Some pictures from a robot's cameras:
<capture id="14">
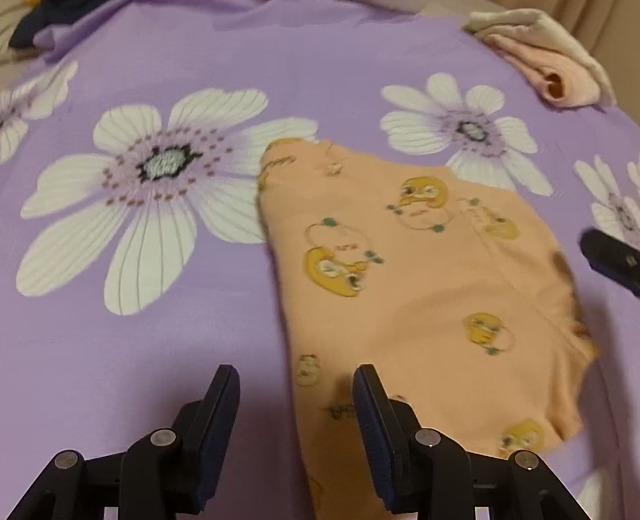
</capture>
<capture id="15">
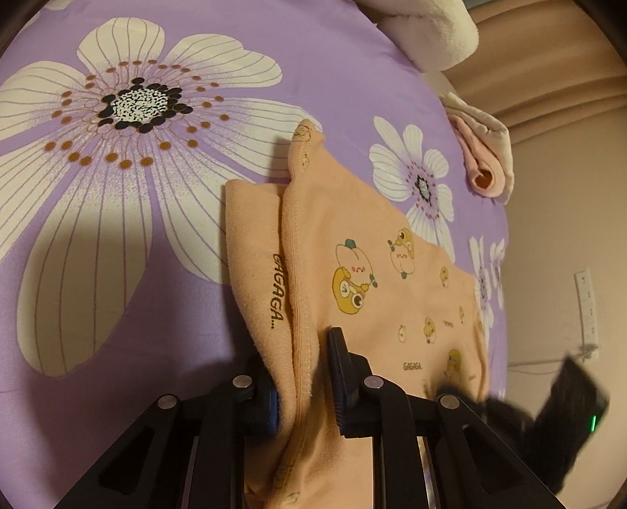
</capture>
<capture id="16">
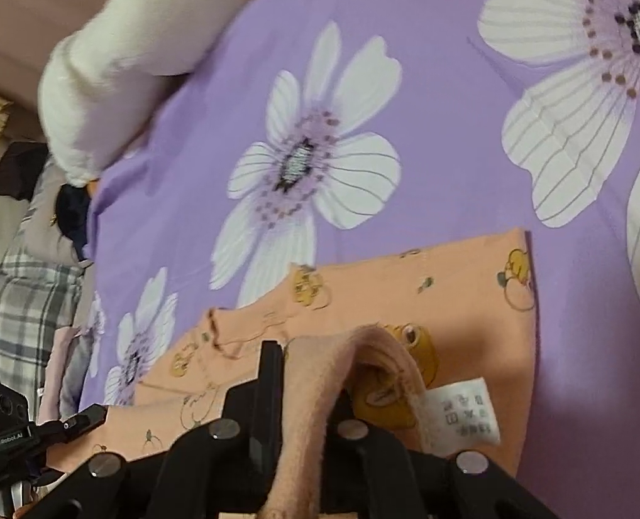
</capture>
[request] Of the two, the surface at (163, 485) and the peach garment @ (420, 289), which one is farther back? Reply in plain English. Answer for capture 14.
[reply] I'd go with the peach garment @ (420, 289).
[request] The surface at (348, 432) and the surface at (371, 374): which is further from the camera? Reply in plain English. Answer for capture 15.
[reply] The surface at (371, 374) lies farther out.
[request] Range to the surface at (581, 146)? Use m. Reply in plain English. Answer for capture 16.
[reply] Roughly 0.137 meters from the viewpoint.
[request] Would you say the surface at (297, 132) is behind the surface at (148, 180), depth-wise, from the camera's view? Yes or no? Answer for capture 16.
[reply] no
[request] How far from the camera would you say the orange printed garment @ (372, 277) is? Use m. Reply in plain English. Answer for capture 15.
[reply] Looks like 0.166 meters.
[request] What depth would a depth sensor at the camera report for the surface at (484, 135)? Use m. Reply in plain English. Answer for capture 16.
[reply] 0.181 meters, roughly.
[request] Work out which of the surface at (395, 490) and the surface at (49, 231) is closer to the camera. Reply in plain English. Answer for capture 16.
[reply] The surface at (395, 490), I think.
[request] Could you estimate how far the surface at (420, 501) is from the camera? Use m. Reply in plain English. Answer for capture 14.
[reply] It's roughly 0.062 meters from the lens.
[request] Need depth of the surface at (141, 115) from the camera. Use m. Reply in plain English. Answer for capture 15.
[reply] It's roughly 0.092 meters from the lens.
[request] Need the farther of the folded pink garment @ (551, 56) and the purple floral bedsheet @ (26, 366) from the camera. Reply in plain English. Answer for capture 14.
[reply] Farther: the folded pink garment
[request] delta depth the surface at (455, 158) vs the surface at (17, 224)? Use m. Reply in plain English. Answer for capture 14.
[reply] About 0.136 meters.
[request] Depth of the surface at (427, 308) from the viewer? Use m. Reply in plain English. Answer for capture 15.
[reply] 0.216 meters.
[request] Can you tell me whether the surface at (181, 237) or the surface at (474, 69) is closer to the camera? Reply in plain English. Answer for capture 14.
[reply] The nearer one is the surface at (181, 237).
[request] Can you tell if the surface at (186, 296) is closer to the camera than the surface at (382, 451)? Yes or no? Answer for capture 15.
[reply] no
